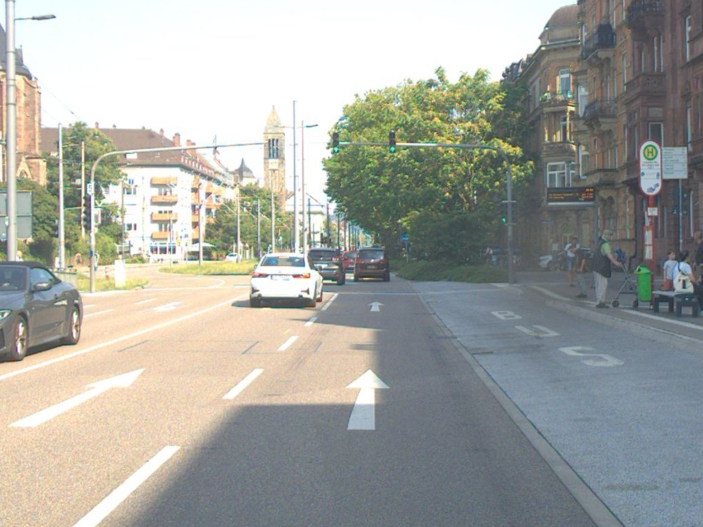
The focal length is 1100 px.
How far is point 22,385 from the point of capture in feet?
43.0

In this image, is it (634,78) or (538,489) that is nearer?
(538,489)

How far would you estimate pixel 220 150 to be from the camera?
4468 cm

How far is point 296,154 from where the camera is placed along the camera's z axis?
65.9 metres

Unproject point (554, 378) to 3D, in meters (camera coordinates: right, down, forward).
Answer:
(2.38, 1.29, 12.85)

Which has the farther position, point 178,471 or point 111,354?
point 111,354

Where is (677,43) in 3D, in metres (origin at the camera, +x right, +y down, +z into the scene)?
(14.13, -9.10, 46.95)

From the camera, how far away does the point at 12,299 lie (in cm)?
1653

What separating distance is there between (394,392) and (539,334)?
25.4 feet

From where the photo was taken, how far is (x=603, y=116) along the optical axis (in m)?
59.5

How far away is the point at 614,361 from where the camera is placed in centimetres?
1437

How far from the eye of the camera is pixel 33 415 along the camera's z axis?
10.7m

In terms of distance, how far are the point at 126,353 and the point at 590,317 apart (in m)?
10.4

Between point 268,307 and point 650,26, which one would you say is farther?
point 650,26

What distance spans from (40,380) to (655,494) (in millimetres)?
8803

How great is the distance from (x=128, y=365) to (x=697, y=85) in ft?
99.2

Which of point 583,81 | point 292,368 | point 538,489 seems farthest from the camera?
point 583,81

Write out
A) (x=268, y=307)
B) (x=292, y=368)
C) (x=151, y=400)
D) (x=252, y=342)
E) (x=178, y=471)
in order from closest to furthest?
(x=178, y=471), (x=151, y=400), (x=292, y=368), (x=252, y=342), (x=268, y=307)

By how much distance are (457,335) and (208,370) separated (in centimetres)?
733

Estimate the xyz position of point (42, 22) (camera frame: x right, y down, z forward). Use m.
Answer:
(-9.59, -7.13, 34.77)

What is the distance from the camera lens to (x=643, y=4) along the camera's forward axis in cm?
4842

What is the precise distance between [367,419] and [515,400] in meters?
2.05

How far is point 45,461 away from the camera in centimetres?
827
